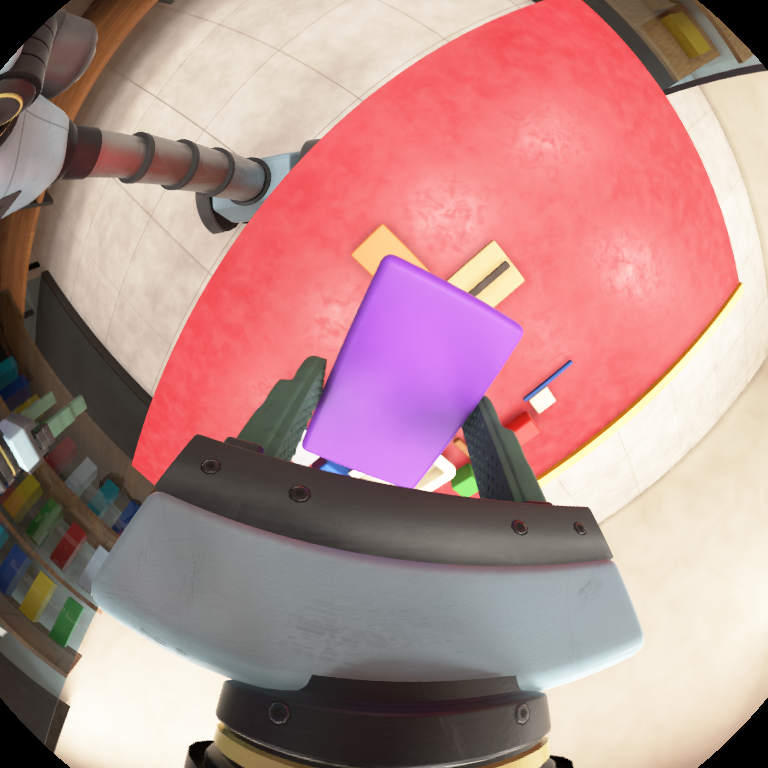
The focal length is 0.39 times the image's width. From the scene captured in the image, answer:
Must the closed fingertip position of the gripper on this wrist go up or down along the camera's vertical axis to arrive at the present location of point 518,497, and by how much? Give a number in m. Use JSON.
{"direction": "down", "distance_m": 0.033}

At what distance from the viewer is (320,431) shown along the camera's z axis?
0.148m

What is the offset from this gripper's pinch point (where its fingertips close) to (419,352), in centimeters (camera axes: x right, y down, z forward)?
(0.8, -1.8, -2.6)

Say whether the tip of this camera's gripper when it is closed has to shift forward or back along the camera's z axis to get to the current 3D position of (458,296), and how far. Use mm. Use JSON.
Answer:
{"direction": "back", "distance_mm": 38}

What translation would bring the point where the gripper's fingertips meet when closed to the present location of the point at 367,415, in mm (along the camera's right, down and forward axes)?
(-15, 11, -10)

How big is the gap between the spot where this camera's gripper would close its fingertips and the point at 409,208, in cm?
50.3

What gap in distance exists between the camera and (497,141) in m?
0.429

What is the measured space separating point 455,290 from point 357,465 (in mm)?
102

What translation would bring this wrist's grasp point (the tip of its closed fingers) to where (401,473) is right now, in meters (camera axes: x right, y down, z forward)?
(0.003, 0.045, 0.006)

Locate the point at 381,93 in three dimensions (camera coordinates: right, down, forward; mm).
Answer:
(-5, -577, 394)

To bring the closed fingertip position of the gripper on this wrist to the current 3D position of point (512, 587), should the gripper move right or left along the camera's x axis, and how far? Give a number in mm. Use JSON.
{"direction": "right", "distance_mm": 18}

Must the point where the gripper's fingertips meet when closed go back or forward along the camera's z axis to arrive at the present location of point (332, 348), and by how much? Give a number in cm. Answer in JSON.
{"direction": "forward", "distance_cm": 50.9}

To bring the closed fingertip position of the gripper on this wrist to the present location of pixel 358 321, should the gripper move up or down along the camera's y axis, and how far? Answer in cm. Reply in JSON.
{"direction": "up", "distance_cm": 3.0}

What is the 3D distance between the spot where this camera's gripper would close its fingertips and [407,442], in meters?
0.026

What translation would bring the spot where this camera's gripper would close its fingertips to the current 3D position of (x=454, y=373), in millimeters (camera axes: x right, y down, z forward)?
(24, -9, -23)

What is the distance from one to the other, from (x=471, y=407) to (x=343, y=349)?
65 mm

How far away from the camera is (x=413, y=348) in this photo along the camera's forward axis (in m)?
0.126

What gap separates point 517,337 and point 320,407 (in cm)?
9.7

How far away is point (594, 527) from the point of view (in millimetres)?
62

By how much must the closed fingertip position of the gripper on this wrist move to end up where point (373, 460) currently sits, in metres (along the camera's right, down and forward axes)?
(-0.012, 0.036, 0.003)
